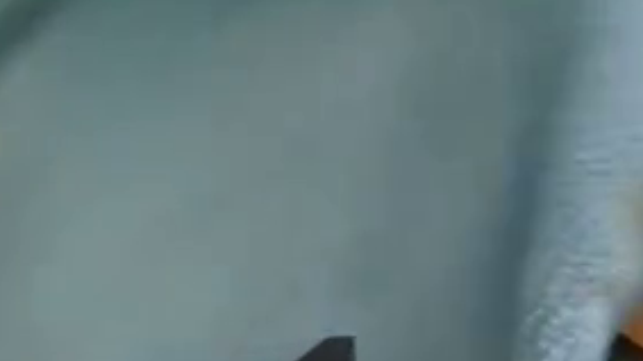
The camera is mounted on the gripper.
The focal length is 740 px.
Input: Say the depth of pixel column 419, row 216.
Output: 0.124 metres
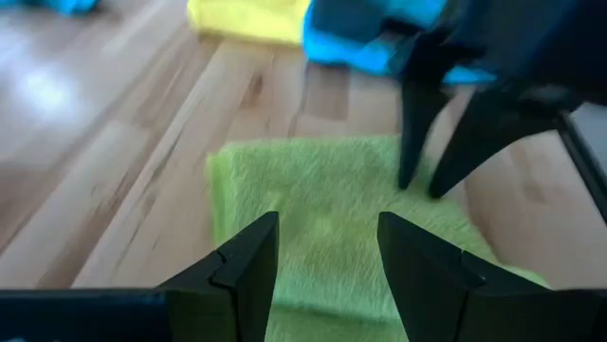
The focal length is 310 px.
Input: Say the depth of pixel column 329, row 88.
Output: 0.272 metres
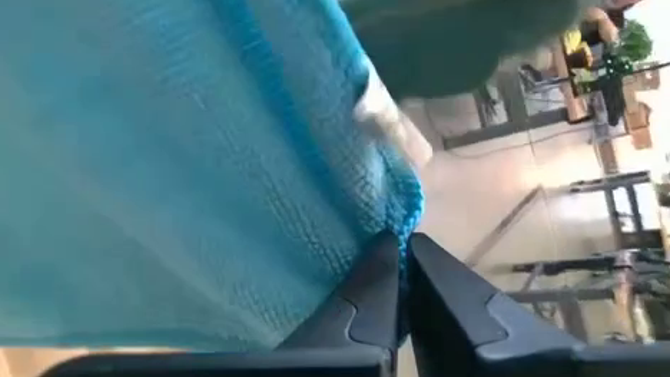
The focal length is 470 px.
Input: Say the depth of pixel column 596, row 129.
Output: 3.937 metres
